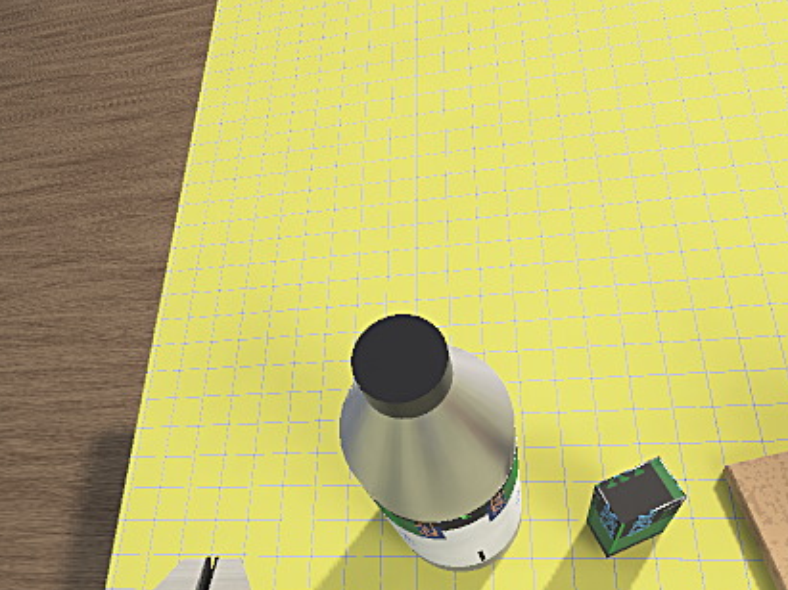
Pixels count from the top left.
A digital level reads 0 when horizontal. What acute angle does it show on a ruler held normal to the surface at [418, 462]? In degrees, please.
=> 28
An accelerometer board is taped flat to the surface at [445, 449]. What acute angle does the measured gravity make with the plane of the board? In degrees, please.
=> 28
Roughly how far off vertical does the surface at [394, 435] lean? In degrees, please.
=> 28
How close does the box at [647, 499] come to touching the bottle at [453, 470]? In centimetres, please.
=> 3
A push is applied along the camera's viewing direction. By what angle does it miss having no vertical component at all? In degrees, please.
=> 58
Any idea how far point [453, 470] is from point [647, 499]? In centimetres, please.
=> 10
